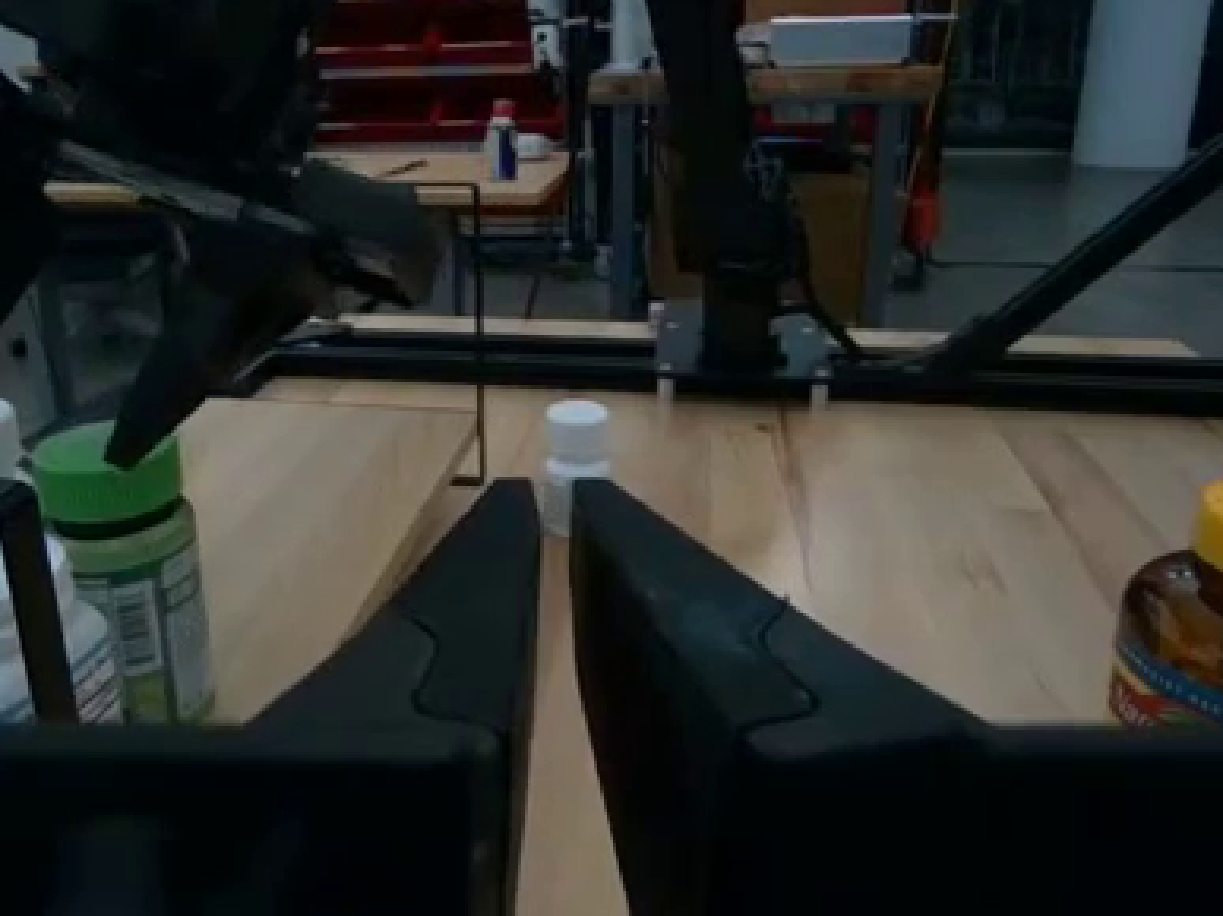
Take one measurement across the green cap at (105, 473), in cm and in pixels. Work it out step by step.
Physical size ≈ 4.6 cm
Edges: (33, 473), (181, 473)
Size in the image = 181 - 33 = 148 px
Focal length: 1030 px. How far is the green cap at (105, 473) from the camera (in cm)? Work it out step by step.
Depth = focal length × physical size / size in the image = 1030 × 4.6 / 148 = 32.0 cm
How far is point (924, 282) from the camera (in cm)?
372.0
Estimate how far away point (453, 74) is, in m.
4.021
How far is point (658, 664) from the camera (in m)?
0.075
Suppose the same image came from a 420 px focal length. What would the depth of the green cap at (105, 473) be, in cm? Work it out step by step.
Depth = focal length × physical size / size in the image = 420 × 4.6 / 148 = 13.1 cm
